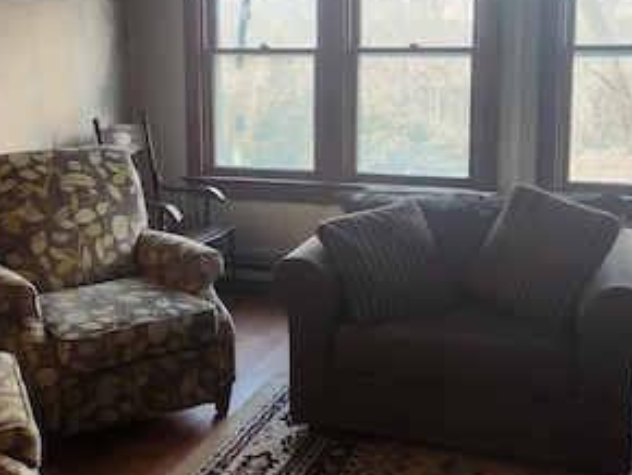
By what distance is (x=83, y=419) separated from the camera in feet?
10.4

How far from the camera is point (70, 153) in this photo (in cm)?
393

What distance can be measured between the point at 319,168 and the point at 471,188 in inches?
33.4

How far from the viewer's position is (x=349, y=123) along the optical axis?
5048 millimetres

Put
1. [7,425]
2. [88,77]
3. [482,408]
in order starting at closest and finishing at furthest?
[7,425], [482,408], [88,77]

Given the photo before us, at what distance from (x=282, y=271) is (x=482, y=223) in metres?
0.85

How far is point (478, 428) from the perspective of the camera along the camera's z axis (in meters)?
3.15

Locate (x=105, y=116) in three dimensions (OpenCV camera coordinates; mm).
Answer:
(-1194, -686, 5058)

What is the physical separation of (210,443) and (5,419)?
107 centimetres

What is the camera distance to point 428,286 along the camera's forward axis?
3.37m

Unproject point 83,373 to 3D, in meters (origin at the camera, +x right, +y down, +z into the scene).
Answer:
(-0.81, 0.47, 3.16)

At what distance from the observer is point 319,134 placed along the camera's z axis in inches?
200

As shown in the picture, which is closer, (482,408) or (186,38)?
(482,408)

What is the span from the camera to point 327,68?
4.98m

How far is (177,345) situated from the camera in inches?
131

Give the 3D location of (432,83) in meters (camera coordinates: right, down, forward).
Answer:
(0.62, -0.83, 4.90)

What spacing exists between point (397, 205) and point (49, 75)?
6.73 ft

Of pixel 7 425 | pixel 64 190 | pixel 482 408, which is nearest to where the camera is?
pixel 7 425

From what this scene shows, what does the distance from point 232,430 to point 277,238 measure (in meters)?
1.96

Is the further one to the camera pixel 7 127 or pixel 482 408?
pixel 7 127

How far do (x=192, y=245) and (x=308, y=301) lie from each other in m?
0.69

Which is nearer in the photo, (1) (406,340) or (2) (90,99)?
(1) (406,340)

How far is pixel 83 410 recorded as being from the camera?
3.18m
